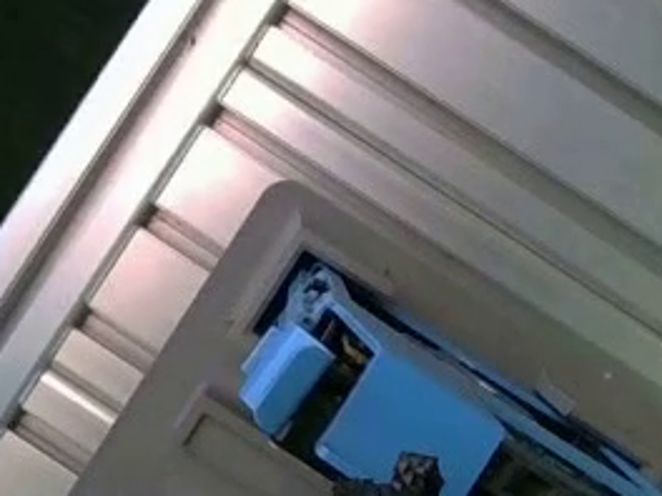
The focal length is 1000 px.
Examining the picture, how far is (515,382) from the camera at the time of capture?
0.319 meters

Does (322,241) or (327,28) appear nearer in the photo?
(322,241)

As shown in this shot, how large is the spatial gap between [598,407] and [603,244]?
0.174 ft

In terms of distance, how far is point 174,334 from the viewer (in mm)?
321

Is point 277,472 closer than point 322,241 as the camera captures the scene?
No

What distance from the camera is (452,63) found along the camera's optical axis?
0.324 m

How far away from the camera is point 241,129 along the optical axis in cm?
32.5

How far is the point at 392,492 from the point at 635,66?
0.692 ft

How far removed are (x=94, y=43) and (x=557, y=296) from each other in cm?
82.7

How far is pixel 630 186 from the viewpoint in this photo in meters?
0.329

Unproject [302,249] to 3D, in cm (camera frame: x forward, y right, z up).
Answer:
(28.6, -0.8, 0.0)

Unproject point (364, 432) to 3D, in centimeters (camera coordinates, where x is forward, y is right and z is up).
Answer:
(17.4, 0.6, -3.1)

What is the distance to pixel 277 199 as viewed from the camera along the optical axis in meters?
0.318

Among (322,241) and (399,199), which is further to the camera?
(399,199)

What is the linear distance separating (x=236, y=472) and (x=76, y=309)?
73 millimetres

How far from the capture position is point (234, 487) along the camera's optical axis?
0.321 m

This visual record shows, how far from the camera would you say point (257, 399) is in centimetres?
17.3

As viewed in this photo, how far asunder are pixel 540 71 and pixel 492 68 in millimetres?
16

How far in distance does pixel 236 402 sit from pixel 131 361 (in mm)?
39

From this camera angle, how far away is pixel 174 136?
32.3 cm

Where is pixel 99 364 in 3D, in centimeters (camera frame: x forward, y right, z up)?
(32.8, -7.5, -3.7)
